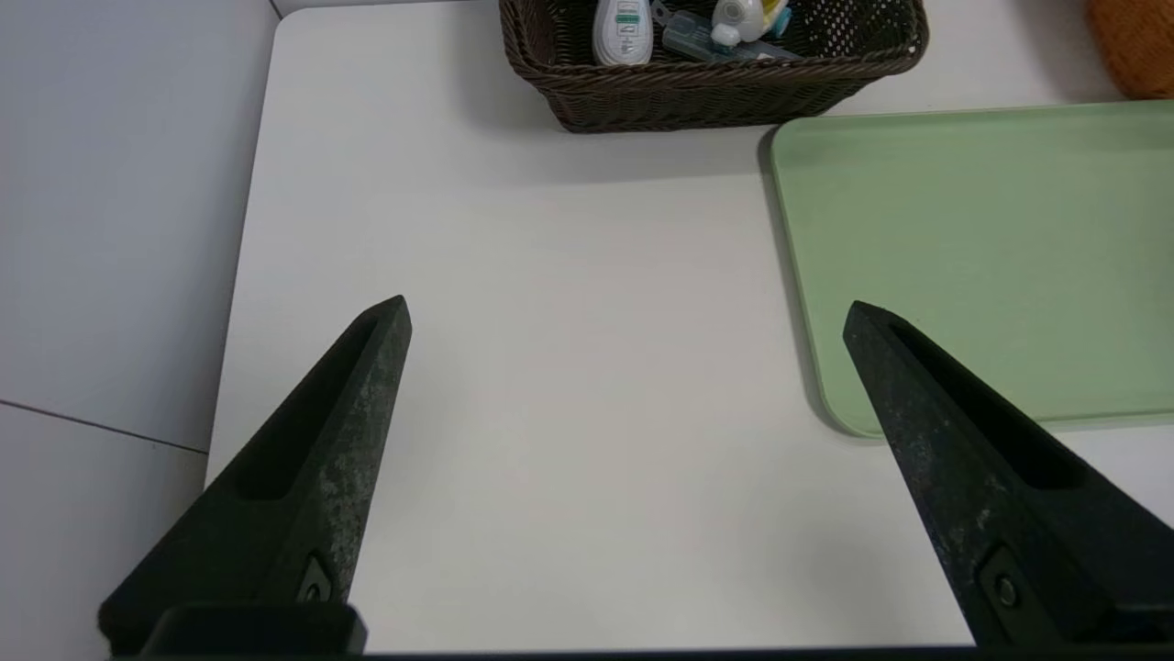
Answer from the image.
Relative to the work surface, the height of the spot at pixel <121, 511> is 1.6 cm.
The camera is 40.7 cm above the work surface.
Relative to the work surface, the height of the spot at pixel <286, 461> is 32.7 cm.
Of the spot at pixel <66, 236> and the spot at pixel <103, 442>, the spot at pixel <66, 236> is higher.
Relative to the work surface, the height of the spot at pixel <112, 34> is 13.9 cm.
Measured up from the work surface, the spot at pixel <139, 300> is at 5.3 cm.
